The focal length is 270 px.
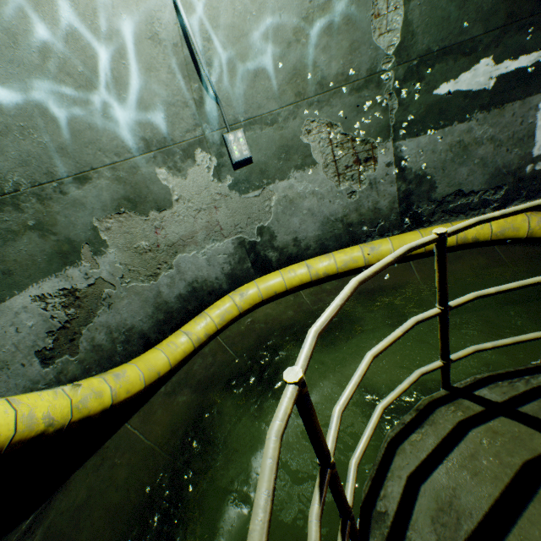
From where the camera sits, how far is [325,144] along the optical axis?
13.7 feet

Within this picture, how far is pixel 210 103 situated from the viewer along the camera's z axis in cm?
357

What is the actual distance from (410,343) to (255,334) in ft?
7.43

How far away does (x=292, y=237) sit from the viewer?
15.7 ft

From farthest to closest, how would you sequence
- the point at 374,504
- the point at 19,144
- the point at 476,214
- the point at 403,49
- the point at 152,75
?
the point at 476,214, the point at 403,49, the point at 152,75, the point at 19,144, the point at 374,504

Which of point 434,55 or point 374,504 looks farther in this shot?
point 434,55

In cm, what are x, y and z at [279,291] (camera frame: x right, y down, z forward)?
(15, 36, 465)

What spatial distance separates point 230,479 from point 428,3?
5.81 meters

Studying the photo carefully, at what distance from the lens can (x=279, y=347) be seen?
4141 mm

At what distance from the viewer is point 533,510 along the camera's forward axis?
4.36ft

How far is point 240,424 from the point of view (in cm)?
336

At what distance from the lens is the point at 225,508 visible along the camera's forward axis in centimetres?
262

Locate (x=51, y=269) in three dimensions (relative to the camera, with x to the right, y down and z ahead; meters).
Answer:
(-2.46, -0.01, 3.04)

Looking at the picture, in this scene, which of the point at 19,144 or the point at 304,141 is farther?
the point at 304,141

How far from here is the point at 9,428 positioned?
1.97 metres

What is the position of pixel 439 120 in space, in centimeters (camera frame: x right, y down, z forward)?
(248, -219, 396)

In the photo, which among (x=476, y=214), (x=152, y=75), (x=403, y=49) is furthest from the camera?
(x=476, y=214)

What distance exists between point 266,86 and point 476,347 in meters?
3.79

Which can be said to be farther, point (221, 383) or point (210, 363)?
point (210, 363)

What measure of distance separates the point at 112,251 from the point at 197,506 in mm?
3054

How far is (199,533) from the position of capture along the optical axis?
2.51 meters

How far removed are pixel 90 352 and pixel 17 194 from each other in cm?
192

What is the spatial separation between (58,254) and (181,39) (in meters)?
2.75
